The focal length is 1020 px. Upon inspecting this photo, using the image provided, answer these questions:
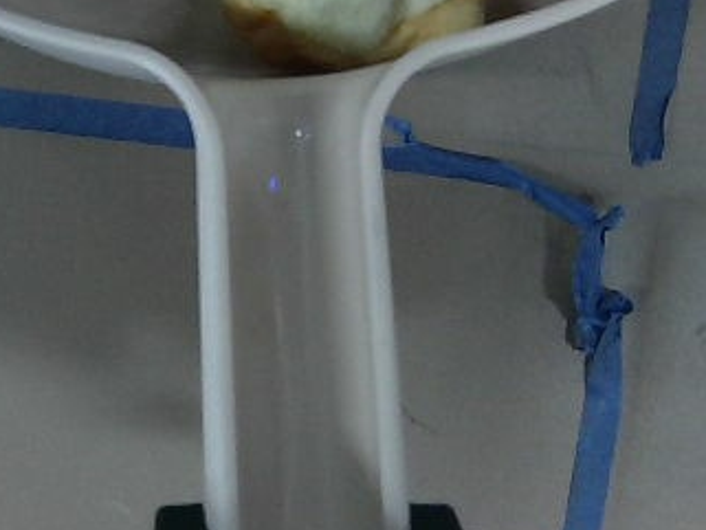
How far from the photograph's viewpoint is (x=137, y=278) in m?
0.260

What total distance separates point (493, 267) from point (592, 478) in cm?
6.2

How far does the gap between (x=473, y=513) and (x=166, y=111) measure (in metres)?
0.133

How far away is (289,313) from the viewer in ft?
0.535

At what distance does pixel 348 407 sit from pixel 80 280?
0.406 ft

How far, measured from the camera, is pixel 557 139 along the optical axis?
268mm

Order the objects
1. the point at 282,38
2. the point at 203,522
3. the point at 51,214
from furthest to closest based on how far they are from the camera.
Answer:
the point at 51,214
the point at 282,38
the point at 203,522

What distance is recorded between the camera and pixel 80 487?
0.267 metres

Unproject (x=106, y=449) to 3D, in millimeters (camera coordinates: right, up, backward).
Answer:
(-65, -49, -266)

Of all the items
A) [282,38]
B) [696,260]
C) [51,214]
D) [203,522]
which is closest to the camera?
[203,522]

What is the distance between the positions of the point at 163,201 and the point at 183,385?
49 mm

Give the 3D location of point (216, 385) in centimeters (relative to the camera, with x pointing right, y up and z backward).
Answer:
(-2.1, -1.8, -15.4)

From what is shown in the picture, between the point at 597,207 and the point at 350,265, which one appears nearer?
the point at 350,265

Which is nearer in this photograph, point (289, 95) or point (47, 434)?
point (289, 95)

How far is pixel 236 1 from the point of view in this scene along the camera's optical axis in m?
0.206

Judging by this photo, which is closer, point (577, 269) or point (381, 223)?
point (381, 223)

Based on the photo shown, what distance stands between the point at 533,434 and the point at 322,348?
0.431 ft

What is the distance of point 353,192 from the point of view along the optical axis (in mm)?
165

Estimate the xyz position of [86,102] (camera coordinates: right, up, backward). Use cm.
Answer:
(-6.8, 4.1, -25.2)

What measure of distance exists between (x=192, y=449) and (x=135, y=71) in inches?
4.94

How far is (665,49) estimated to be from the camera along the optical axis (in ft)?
0.877

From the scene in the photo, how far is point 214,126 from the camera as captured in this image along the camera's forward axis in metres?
0.159

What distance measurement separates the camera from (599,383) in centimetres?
27.8
